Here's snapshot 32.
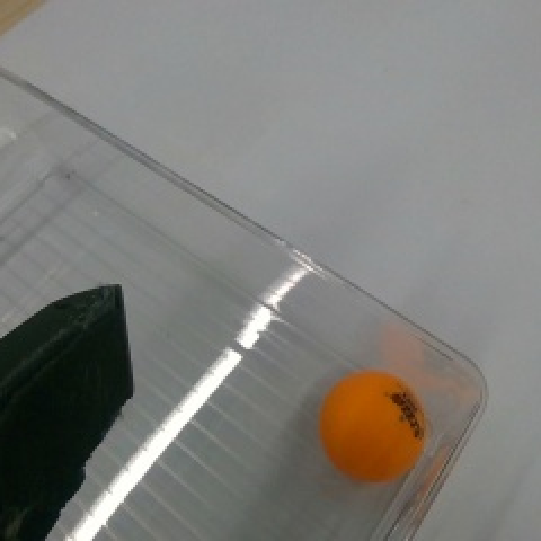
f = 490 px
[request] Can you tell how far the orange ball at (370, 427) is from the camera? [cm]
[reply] 17.6 cm
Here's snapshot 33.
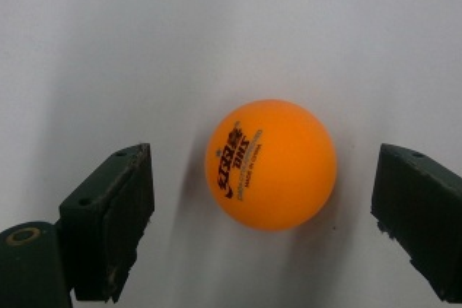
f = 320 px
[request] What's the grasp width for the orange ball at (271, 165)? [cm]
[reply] 3.5 cm
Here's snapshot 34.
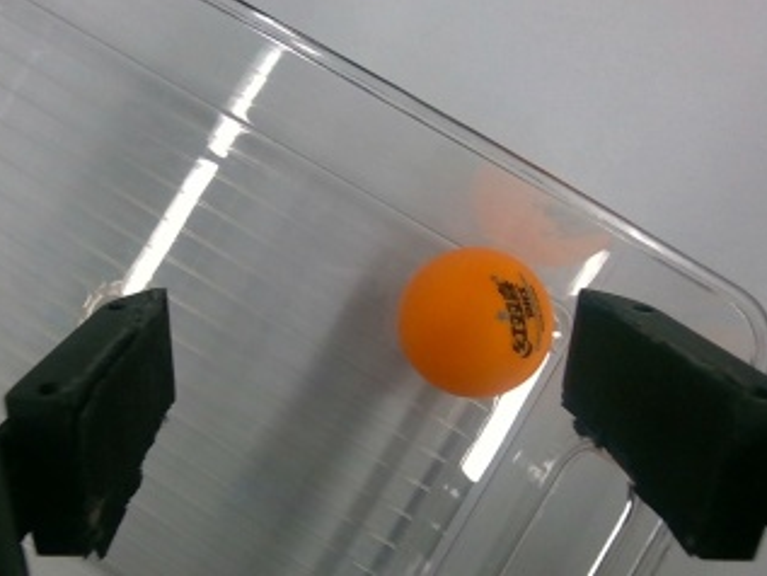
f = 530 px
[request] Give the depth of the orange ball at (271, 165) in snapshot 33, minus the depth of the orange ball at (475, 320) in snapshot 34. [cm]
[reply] -5.2 cm
